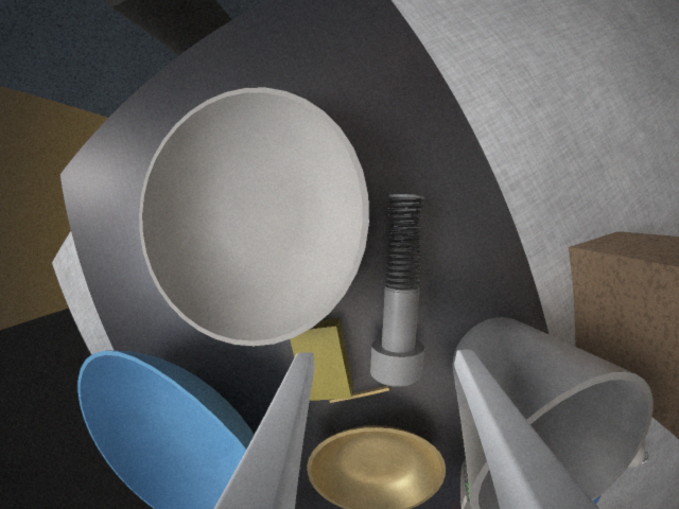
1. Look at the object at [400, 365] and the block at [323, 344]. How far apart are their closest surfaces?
15 mm
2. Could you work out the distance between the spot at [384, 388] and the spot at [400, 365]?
43 mm
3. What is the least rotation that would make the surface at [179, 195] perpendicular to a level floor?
43°
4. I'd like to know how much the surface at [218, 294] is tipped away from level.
45°
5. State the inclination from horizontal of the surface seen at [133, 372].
46°
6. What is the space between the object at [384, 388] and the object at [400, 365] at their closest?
15 mm
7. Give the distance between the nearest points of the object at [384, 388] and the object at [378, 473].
20 mm
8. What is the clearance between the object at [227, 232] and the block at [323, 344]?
12 mm
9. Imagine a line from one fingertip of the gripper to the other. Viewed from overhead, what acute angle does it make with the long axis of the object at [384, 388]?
18°
